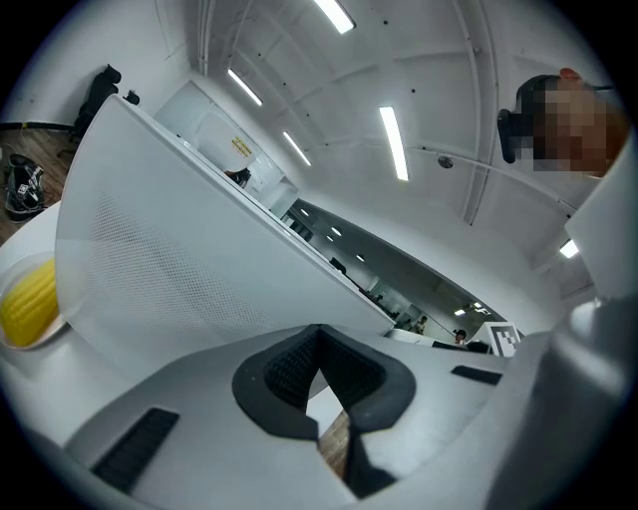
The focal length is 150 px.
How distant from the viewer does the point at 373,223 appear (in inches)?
140.59

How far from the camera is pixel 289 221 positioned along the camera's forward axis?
3801 mm

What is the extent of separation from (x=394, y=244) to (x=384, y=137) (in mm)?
2343

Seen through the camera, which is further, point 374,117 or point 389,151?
point 389,151

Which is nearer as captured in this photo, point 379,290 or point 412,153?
point 412,153

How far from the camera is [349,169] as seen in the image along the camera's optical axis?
14.051ft

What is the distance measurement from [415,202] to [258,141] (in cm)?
482.3

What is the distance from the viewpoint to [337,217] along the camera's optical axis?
434.4cm

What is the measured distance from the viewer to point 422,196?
2993 mm

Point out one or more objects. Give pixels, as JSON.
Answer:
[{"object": "door", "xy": [200, 269]}]

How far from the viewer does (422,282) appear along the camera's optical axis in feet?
14.96

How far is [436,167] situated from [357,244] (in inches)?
146.37

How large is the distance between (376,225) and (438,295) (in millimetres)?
3848

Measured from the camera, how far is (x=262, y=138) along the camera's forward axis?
3931mm

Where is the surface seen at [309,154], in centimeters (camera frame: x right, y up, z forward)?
(-31.2, 346.8, 479.6)

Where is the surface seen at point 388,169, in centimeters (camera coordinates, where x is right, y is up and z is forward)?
(168.4, 198.8, 316.6)

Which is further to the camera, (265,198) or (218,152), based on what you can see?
(265,198)

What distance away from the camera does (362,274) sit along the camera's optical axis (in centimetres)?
524.6
